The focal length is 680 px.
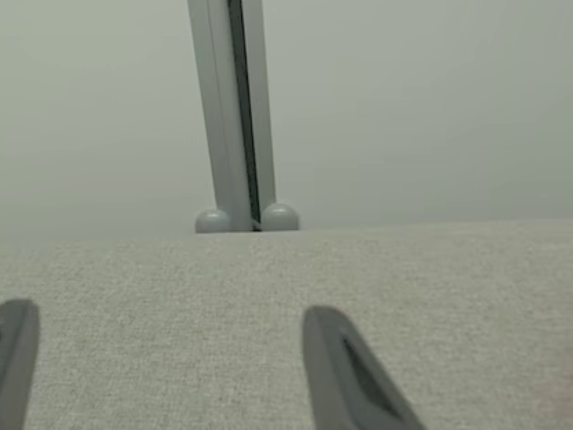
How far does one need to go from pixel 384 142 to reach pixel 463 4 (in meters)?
0.139

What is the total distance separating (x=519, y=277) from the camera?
0.355 meters

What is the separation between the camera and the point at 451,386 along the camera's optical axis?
0.275 meters

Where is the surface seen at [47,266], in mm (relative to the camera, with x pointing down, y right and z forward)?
(31, -148, 402)

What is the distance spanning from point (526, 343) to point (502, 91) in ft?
1.370

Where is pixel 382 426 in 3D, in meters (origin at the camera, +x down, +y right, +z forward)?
(0.025, 0.011, 0.081)

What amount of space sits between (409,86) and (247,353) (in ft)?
1.431

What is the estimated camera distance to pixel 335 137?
2.302ft

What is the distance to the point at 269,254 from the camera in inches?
15.72

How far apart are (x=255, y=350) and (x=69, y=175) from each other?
19.55 inches

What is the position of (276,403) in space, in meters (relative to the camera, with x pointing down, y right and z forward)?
(0.075, -0.004, 0.267)

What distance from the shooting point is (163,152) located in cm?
71.5

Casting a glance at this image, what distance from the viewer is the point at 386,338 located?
0.307 metres

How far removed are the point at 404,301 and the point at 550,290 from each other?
68mm

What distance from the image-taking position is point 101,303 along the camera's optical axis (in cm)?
34.9

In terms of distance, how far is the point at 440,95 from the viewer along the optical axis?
2.222 ft

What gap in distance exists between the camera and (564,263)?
369mm

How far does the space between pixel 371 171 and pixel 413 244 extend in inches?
12.73
